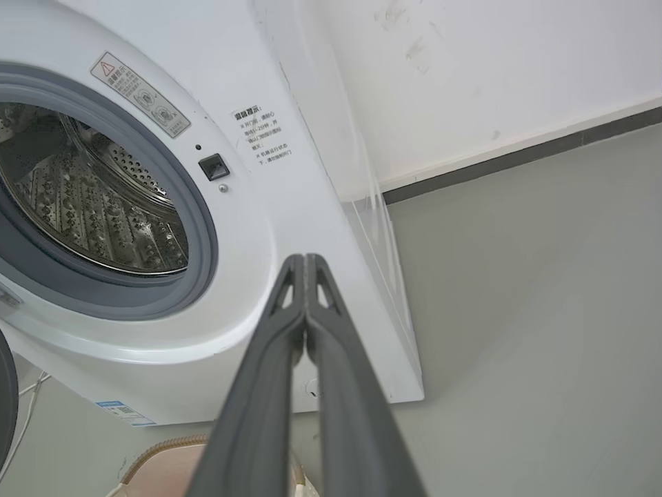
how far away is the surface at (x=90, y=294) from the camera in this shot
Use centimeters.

Approximately 46.5 centimeters.

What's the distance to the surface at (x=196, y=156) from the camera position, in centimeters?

Maybe 30.2 centimeters.

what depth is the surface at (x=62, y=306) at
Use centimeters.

About 45.6 centimeters.

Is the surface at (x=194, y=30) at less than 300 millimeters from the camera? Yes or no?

yes

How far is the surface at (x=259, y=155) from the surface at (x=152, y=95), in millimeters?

Around 101 millimeters.

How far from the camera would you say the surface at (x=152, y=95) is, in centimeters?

About 26.7 centimeters from the camera.

